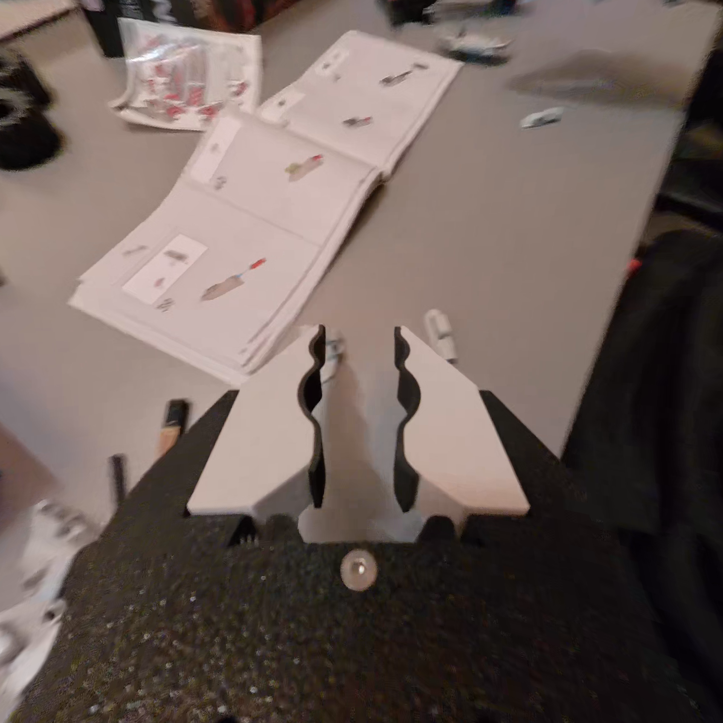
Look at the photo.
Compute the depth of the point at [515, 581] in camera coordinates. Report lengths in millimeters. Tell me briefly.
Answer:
Depth: 49 mm.
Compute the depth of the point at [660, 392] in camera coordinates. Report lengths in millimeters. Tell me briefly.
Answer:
Depth: 184 mm.
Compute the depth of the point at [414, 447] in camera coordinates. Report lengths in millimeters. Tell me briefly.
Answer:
Depth: 76 mm.
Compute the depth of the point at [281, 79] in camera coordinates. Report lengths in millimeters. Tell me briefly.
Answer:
Depth: 287 mm.
